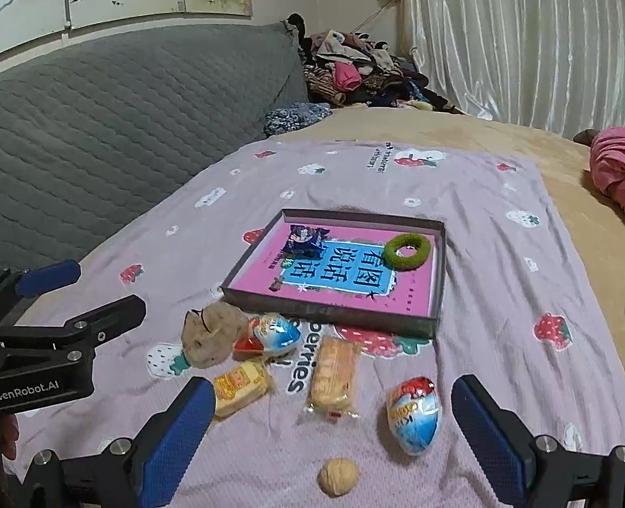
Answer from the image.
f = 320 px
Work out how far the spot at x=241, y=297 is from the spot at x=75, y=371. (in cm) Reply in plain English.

Straight-line distance, the spot at x=241, y=297 to the spot at x=75, y=371: 34.2 centimeters.

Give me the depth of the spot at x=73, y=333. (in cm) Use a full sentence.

From where the picture was taken, the spot at x=73, y=333 is about 11.2 centimeters away.

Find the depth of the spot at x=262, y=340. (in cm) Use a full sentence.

In camera coordinates, the spot at x=262, y=340 has a depth of 34.5 centimeters.

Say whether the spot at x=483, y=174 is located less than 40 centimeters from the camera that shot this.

no

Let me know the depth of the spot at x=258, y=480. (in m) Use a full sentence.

From the viewpoint of this photo, the spot at x=258, y=480 is 0.228 meters away.

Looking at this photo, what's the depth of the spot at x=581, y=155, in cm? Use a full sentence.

Seen from the camera, the spot at x=581, y=155 lies at a depth of 93.1 centimeters.

